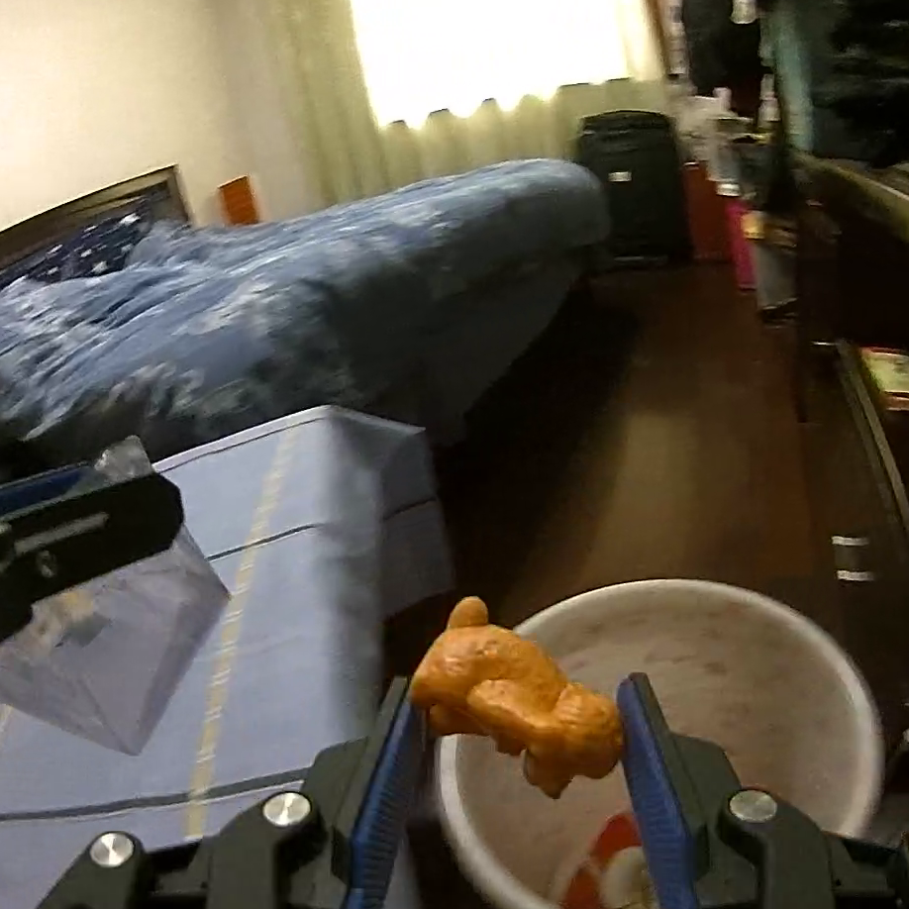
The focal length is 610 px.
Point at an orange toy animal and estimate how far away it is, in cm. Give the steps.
Pixel: (522, 693)
Endpoints: (431, 645), (605, 777)
Apparent size = √((605 − 431)² + (777 − 645)²) = 218 px
Actual size ≈ 4.1 cm
Depth = focal length × actual size / apparent size = 610 × 4.1 / 218 = 11.5 cm
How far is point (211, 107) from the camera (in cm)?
248.6
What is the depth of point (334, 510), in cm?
35.5
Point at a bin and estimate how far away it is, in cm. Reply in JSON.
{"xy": [819, 673], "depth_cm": 30.1}
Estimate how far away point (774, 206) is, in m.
1.369
